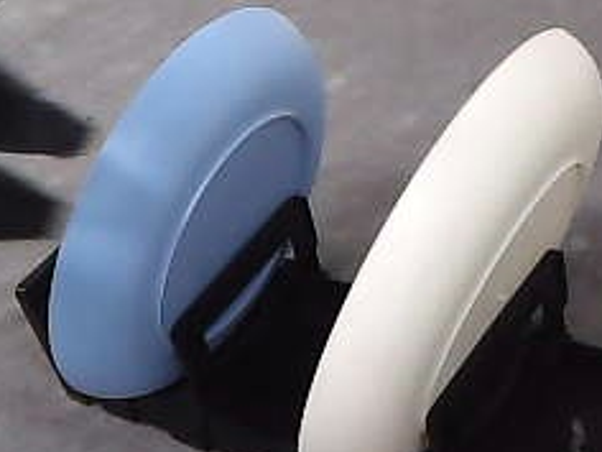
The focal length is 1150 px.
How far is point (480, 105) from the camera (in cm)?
38.4
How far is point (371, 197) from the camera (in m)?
0.68
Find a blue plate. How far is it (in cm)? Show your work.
Position in the image: (220, 139)
Opposite edges: (61, 372), (299, 34)
Size in the image = √((299 − 61)² + (372 − 34)²) = 413 px
Physical size ≈ 18.3 cm
Depth = focal length × physical size / size in the image = 1150 × 18.3 / 413 = 51.0 cm
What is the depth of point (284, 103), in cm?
51.5
